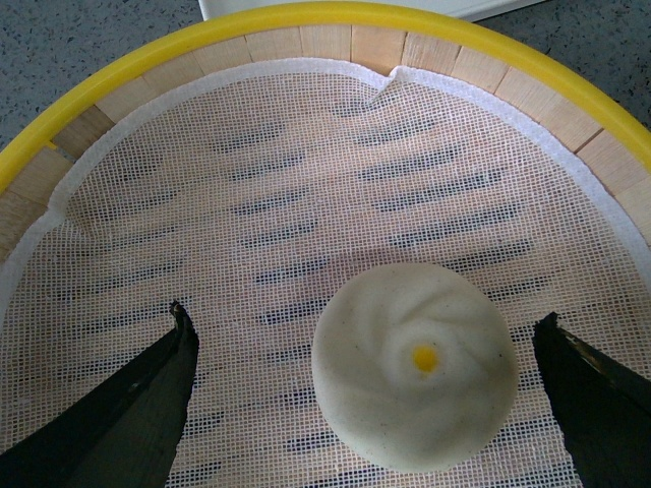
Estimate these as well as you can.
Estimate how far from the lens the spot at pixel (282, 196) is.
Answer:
The camera is 14.8 centimeters from the spot at pixel (282, 196).
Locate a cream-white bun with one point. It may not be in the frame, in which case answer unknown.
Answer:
(416, 367)
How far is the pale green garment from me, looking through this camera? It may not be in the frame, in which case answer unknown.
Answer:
unknown
